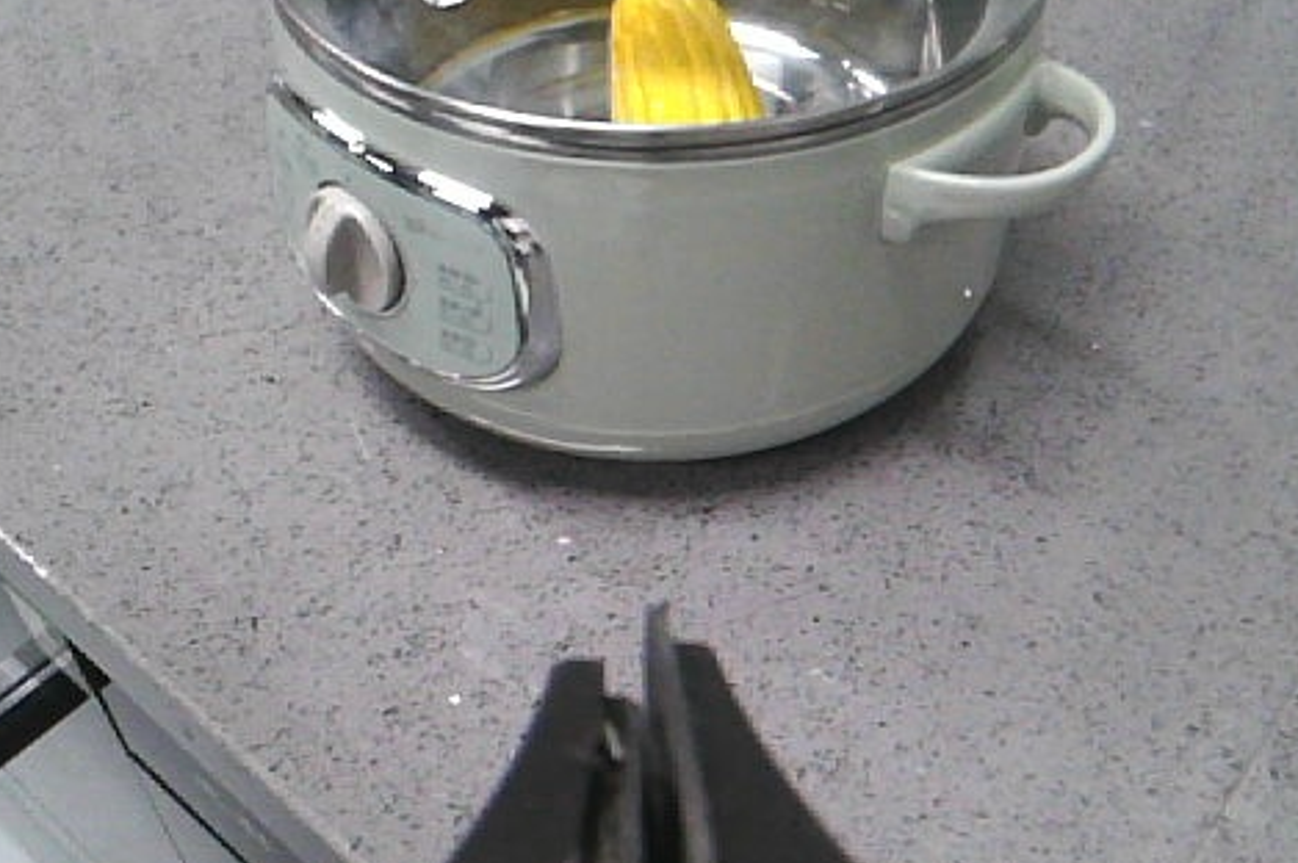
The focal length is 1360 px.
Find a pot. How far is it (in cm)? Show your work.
Location: (585, 280)
Opposite edges: (269, 112), (1105, 98)
Apparent size = sqrt((1105 - 269)^2 + (112 - 98)^2) = 836 px
Real size ≈ 23.7 cm
Distance from the camera = focal length * real size / apparent size = 1360 * 23.7 / 836 = 38.6 cm
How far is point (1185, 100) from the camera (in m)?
0.590
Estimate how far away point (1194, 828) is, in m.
0.357
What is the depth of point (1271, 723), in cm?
37.9
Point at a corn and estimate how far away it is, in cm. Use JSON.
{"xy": [679, 70], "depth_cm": 43.9}
